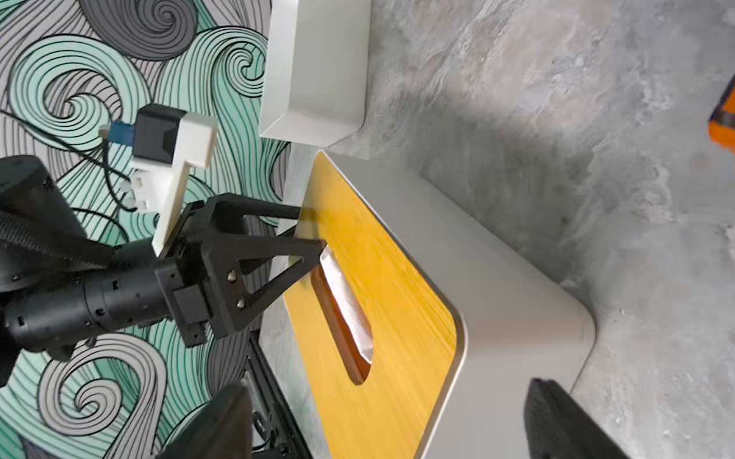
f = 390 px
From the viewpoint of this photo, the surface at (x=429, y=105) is 32 centimetres away.
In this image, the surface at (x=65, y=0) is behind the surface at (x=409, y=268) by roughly 40 centimetres.
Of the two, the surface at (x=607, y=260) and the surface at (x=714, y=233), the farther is the surface at (x=607, y=260).
